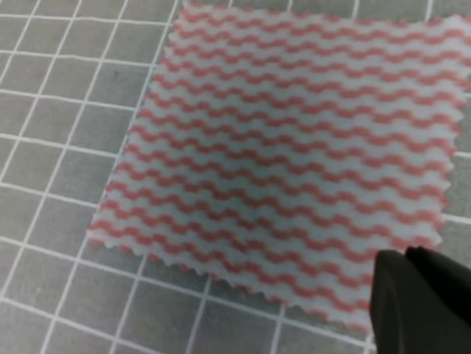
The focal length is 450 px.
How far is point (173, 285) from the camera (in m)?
0.28
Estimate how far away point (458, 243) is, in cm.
24.2
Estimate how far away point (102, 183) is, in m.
0.32
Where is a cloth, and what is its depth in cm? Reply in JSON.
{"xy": [288, 150], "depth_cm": 28.7}
